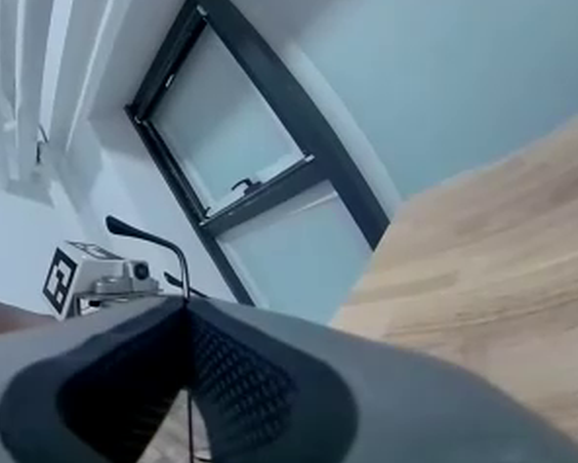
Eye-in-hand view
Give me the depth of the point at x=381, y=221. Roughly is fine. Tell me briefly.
It's 1.1 m away.
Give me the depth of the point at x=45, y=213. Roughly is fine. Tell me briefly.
It's 1.8 m away.
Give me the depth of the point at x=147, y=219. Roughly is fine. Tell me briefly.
It's 1.5 m away.
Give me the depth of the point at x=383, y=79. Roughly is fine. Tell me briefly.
It's 0.9 m away.
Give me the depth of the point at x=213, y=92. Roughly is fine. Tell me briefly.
It's 1.2 m away.
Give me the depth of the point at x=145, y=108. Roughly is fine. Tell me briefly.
It's 1.4 m away.
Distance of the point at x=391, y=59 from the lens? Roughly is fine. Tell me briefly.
It's about 0.9 m away.
